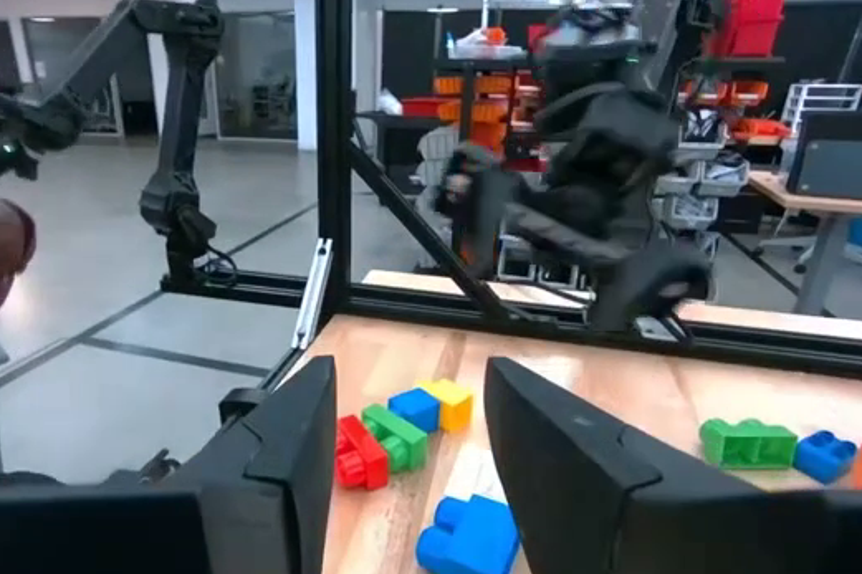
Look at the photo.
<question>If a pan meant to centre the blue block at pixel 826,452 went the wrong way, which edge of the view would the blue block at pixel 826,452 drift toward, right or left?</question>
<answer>right</answer>
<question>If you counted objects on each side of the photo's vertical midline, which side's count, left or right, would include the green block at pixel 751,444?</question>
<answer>right</answer>
